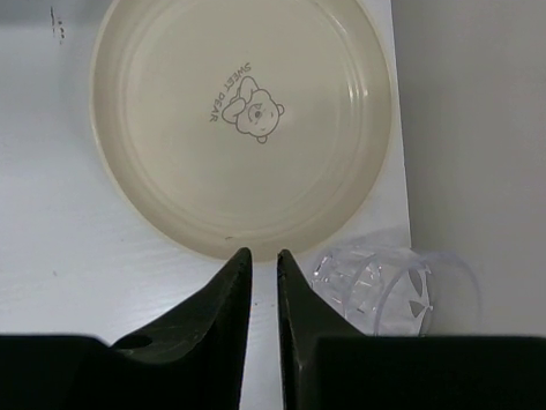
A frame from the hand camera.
Question: Say the depth of the surface at (x=363, y=203). Tell me briefly.
Answer: Somewhere near 0.312 m.

Question: From this vantage point, how far off is the surface at (x=62, y=329)? Answer in a sentence.
Answer: Its depth is about 0.264 m.

Question: Let me know the depth of the surface at (x=29, y=239). Tell me briefly.
Answer: Approximately 0.252 m.

Question: Find the distance between the surface at (x=439, y=69) and the camera. Tell me briefly.
Answer: Somewhere near 0.341 m.

Question: Give the 3D distance separating the surface at (x=39, y=276) and the surface at (x=499, y=73). Tell me briefly.
Answer: 0.314 m or so.

